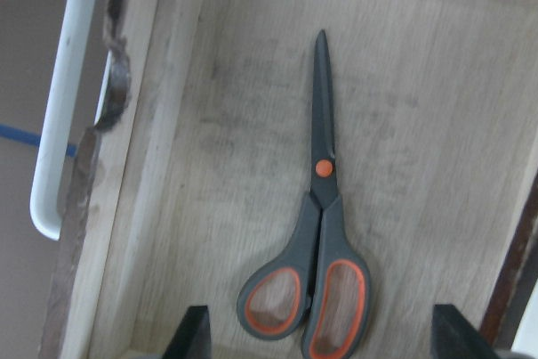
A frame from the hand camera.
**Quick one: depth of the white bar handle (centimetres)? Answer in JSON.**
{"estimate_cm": 21.1}

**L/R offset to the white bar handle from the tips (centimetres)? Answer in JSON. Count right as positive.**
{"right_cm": -12.5}

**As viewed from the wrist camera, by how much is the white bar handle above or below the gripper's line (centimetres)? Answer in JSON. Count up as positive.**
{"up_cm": 11.0}

